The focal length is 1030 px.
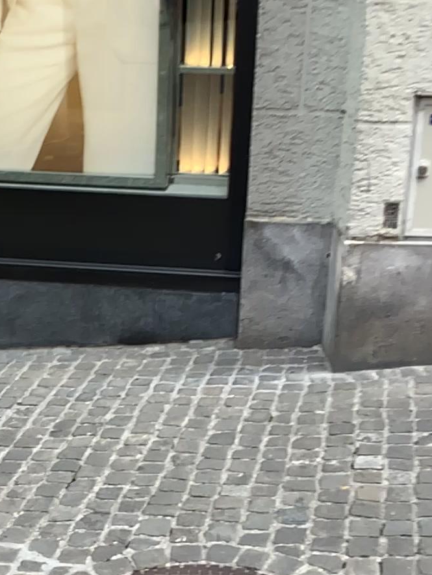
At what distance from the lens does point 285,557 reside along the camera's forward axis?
290 cm

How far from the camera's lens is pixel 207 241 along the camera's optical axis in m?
4.55

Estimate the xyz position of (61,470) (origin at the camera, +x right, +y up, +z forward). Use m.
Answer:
(-0.53, -0.63, 3.51)

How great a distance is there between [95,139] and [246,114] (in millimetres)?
690

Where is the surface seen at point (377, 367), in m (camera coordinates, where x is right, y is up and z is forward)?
(0.66, -0.33, 4.23)

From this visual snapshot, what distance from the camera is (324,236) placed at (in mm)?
4366

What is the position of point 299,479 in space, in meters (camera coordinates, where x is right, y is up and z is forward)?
(0.27, -0.62, 3.32)

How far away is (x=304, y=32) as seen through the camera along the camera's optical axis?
13.7 ft

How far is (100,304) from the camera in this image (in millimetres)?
4645

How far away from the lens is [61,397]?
4149 mm

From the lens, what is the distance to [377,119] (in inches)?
155

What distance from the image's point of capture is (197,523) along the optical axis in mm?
3104

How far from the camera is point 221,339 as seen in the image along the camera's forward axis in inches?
182
